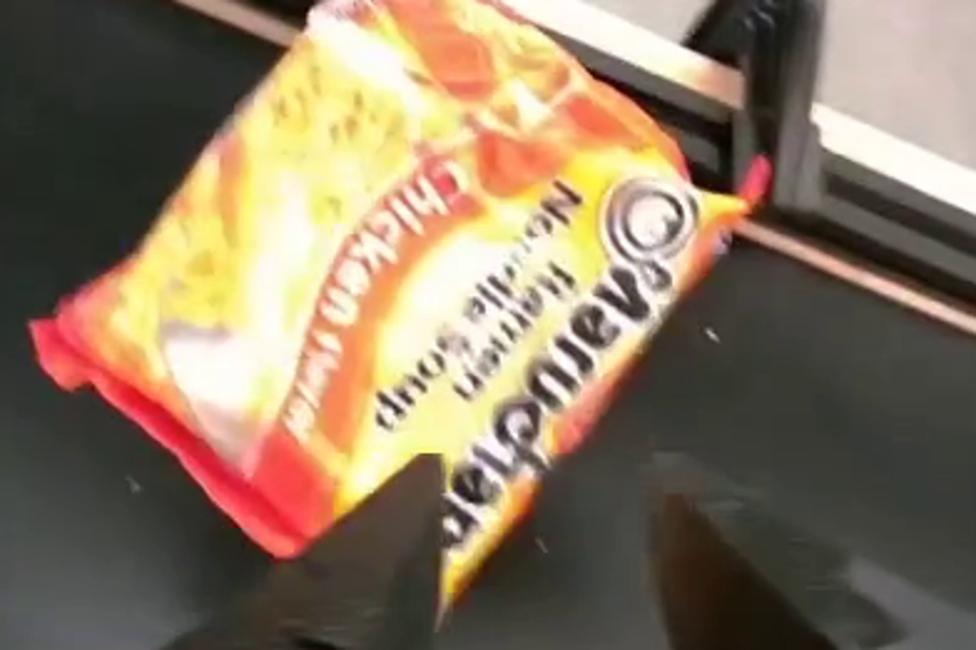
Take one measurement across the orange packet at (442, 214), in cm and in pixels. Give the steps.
Physical size ~ 13.6 cm
Edges: (213, 499), (571, 56)
Size in pixels = sqrt((571 - 213)**2 + (499 - 56)**2) = 570 px
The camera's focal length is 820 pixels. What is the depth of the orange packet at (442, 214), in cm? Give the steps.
Distance = focal length * physical size / size in pixels = 820 * 13.6 / 570 = 19.6 cm
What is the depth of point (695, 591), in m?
0.09
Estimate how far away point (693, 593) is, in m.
0.09
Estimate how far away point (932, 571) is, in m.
0.23
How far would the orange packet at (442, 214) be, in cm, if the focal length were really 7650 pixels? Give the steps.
Distance = focal length * physical size / size in pixels = 7650 * 13.6 / 570 = 182.5 cm
